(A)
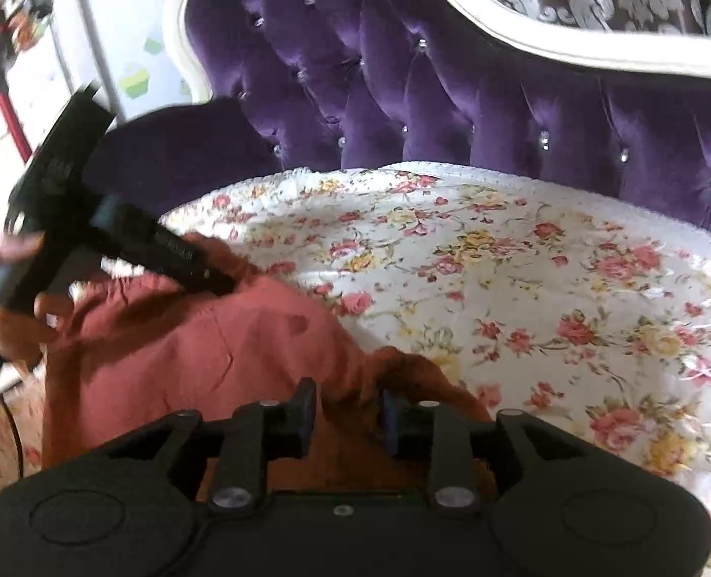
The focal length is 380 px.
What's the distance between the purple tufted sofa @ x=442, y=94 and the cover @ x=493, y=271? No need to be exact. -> 27 cm
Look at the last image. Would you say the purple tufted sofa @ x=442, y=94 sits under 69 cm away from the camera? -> Yes
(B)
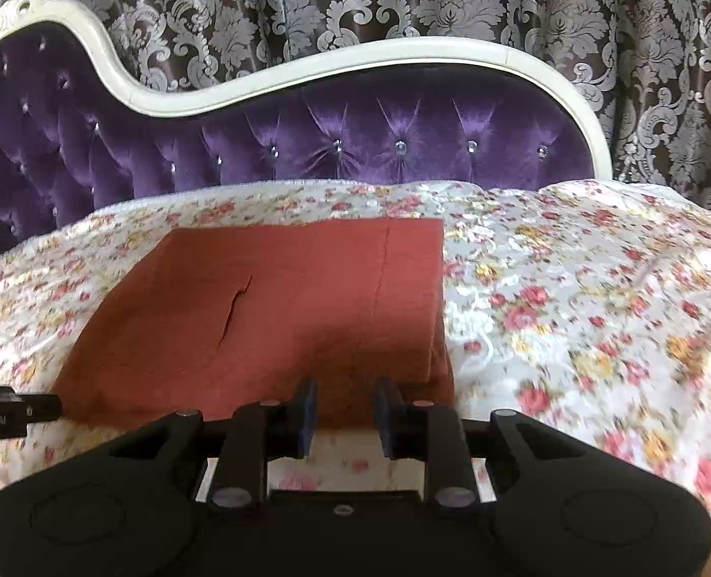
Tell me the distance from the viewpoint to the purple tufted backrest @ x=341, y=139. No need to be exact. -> 49 cm
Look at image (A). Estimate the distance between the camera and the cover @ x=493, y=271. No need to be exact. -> 24 cm
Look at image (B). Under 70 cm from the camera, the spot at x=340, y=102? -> Yes
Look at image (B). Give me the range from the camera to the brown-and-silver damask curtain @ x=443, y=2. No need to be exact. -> 41 cm
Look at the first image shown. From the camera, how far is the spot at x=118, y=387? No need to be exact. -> 17 cm
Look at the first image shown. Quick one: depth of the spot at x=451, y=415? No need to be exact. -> 9 cm
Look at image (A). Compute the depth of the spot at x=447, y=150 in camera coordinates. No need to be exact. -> 43 cm
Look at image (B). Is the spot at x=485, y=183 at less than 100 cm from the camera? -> Yes
